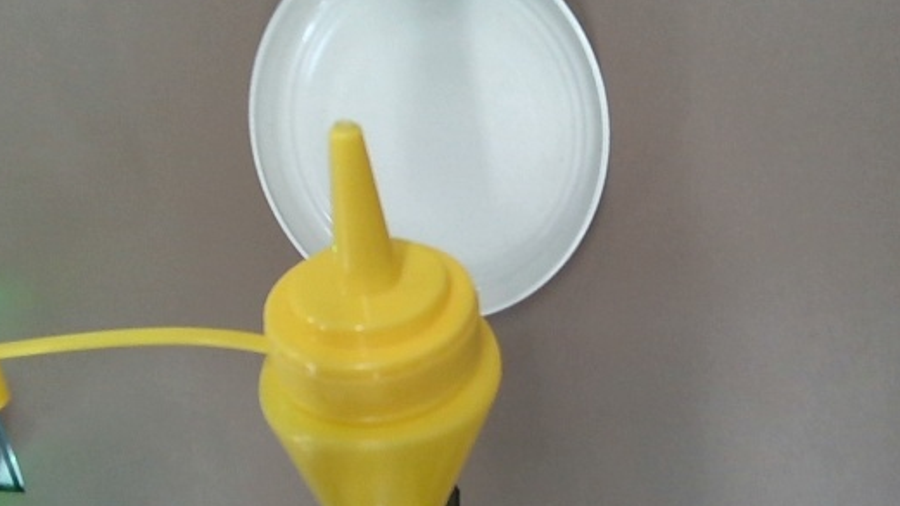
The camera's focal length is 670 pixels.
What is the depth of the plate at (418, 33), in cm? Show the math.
Actual size ≈ 19.3 cm
Edges: (257, 52), (605, 165)
Size in pixels = sqrt((605 - 257)^2 + (165 - 52)^2) = 366 px
Distance from the camera = focal length * actual size / size in pixels = 670 * 19.3 / 366 = 35.3 cm
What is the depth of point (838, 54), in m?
0.290
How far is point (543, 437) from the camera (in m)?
0.413
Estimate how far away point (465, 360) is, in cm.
11.9
